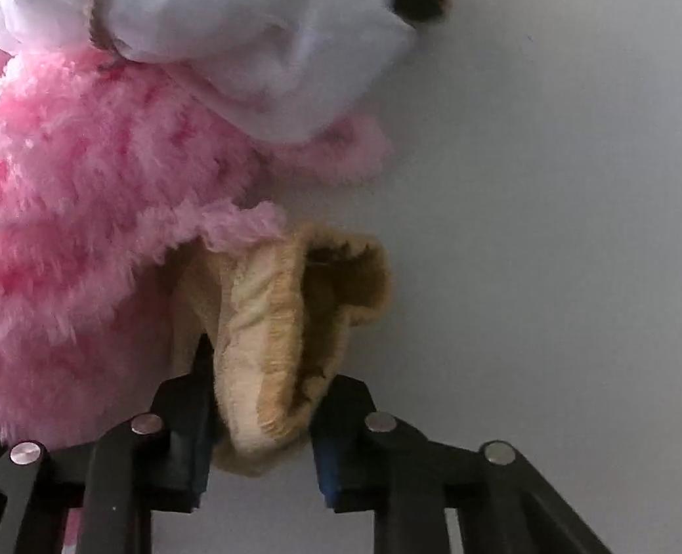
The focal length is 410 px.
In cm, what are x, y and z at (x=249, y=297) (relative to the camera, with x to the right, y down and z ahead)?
(-2.0, 0.5, 8.8)

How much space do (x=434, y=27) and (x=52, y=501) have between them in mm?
168

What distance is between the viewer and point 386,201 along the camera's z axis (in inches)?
4.86

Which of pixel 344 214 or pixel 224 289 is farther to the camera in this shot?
pixel 344 214

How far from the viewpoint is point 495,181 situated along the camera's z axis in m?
0.120

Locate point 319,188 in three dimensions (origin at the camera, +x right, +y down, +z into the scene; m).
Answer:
(-0.006, -0.028, 0.125)

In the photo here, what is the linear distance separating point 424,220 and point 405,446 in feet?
0.231

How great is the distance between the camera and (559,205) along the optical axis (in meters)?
0.120

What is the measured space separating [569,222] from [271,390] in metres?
0.108

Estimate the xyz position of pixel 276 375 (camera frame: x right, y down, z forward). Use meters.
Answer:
(-0.013, 0.020, 0.080)

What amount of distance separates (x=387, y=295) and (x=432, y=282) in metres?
0.026

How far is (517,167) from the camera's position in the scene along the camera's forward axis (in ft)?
0.391

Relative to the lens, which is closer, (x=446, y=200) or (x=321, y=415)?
(x=321, y=415)

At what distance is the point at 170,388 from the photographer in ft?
0.290

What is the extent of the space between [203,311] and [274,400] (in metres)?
0.037

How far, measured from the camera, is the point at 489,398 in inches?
5.01

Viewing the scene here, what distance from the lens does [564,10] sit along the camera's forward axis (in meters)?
0.111

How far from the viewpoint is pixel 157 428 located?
73 millimetres

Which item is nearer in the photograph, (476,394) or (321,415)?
(321,415)

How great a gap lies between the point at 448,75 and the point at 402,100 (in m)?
0.019

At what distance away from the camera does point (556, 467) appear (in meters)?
0.128
